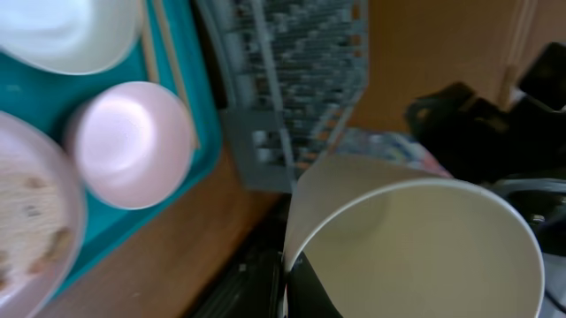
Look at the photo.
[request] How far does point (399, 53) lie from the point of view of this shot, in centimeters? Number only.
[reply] 80.8
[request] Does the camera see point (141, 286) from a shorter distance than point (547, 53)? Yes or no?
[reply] no
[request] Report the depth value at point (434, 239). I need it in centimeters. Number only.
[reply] 11.7
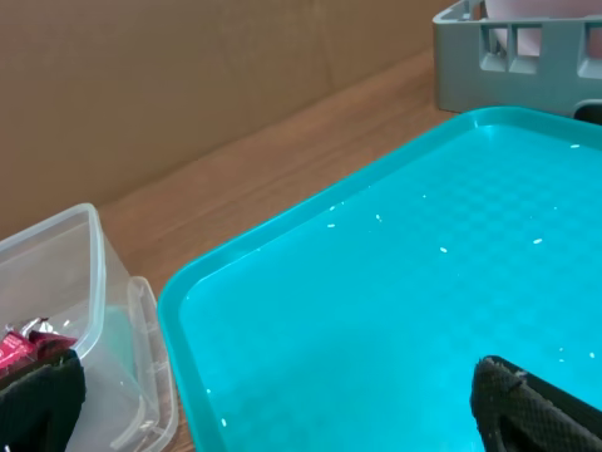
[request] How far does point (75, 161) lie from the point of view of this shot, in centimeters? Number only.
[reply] 54.4
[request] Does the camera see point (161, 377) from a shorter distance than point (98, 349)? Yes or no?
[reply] no
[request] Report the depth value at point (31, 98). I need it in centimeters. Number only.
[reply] 49.0
